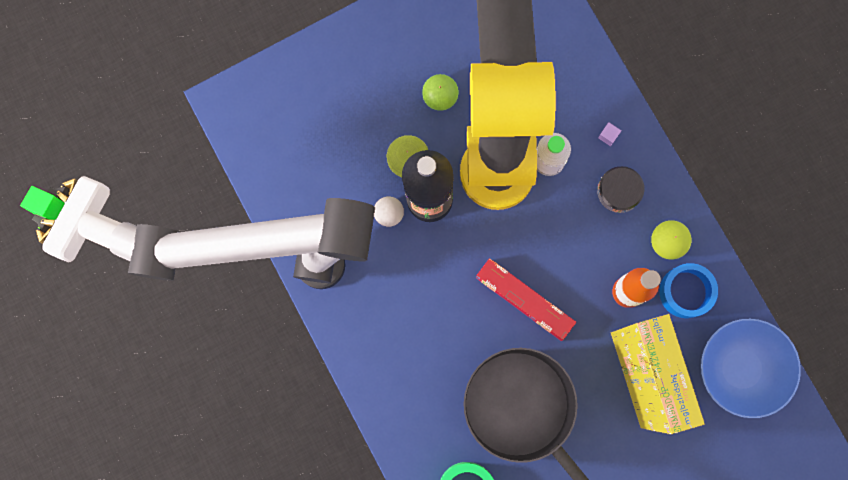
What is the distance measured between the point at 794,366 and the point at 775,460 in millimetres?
180

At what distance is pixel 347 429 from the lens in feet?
9.017

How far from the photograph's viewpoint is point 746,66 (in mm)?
2859

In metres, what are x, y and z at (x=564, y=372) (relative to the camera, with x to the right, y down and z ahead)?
(0.248, 0.234, 1.873)

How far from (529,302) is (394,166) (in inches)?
14.07

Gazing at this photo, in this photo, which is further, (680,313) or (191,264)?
(680,313)

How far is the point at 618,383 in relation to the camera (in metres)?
1.979

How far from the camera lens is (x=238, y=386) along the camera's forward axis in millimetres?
2771

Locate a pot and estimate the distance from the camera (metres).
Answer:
(522, 407), 1.973 metres

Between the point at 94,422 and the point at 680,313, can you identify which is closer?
the point at 680,313

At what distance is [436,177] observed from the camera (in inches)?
69.31

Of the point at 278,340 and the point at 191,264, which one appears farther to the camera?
the point at 278,340

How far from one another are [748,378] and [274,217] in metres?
0.942

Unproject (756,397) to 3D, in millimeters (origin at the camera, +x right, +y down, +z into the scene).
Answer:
(613, 291, 1956)

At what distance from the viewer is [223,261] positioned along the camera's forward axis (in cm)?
156.3

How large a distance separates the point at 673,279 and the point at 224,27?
1513 millimetres

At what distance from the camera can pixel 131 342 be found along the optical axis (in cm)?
279.3

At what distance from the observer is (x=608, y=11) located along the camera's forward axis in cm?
289.0
